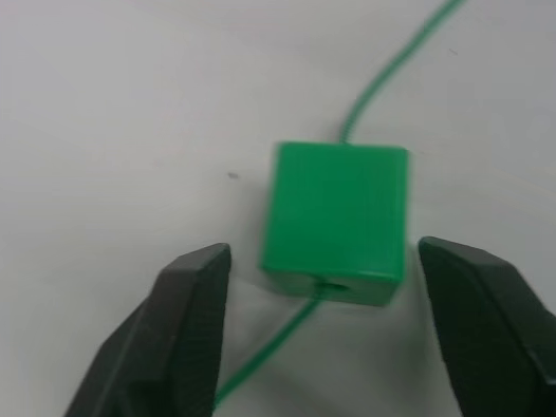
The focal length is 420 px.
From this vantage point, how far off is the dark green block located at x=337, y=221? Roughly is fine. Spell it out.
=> three inches
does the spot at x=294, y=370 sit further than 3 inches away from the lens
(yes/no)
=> yes
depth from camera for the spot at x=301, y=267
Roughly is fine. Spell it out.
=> three inches
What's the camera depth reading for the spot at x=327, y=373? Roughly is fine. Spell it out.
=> four inches
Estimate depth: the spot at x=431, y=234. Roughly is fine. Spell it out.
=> four inches
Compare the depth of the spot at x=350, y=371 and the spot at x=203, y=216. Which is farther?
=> the spot at x=203, y=216
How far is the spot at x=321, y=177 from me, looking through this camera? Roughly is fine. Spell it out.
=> three inches
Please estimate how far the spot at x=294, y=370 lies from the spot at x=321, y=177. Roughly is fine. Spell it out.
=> two inches
